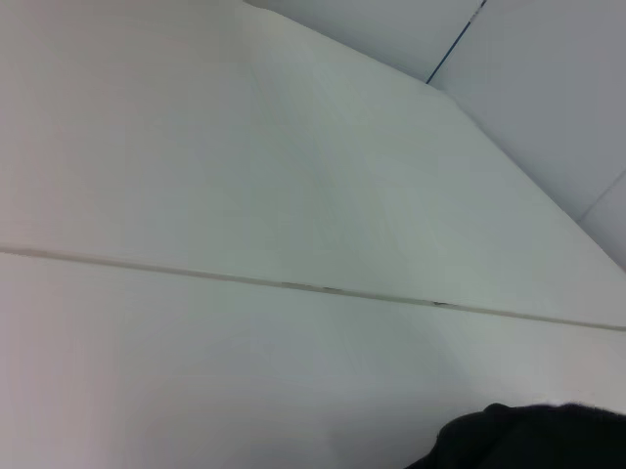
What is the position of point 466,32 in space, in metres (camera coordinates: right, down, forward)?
(0.279, -0.360, 1.052)

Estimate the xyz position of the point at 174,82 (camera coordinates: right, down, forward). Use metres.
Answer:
(-0.109, -0.128, 0.494)

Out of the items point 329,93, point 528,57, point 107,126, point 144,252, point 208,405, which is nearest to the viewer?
point 208,405

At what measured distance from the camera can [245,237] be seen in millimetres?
371

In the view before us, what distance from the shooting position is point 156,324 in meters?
0.275

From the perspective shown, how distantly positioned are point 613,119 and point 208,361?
78.6cm

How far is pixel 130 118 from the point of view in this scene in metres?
0.409

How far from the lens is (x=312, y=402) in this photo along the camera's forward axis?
11.49 inches

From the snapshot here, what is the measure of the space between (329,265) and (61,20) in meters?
0.289

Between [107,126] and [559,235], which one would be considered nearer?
[107,126]

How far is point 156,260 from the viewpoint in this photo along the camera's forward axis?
1.017ft

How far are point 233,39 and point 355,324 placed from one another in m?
0.425

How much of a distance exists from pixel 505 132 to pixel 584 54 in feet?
0.528

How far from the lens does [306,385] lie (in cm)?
29.9

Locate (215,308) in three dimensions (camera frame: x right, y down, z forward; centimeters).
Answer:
(-4.7, 3.6, 30.7)

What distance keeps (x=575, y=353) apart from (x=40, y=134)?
0.444m

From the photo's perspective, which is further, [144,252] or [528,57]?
[528,57]

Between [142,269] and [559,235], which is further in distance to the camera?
[559,235]

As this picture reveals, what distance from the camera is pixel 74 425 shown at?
0.712ft

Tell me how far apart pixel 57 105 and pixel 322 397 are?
0.796ft

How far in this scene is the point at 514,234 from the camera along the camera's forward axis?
2.190ft

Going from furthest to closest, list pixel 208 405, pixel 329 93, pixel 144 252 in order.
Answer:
pixel 329 93 → pixel 144 252 → pixel 208 405

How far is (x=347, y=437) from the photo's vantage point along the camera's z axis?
0.286 m
